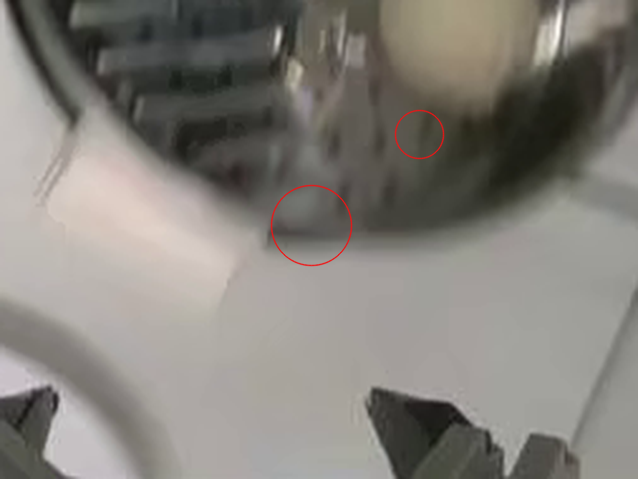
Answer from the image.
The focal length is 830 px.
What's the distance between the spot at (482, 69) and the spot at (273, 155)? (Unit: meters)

0.101 metres

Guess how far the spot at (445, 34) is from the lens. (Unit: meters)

0.384 metres

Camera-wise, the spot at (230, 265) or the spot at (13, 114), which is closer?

The spot at (230, 265)

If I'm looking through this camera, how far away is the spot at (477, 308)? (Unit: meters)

0.583 metres

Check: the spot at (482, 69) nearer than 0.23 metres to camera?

Nope

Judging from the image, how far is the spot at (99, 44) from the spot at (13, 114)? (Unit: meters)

0.149 metres

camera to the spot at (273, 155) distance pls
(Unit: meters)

0.388 metres

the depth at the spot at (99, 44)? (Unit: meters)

0.358 metres

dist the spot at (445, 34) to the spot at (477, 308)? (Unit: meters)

0.248 metres

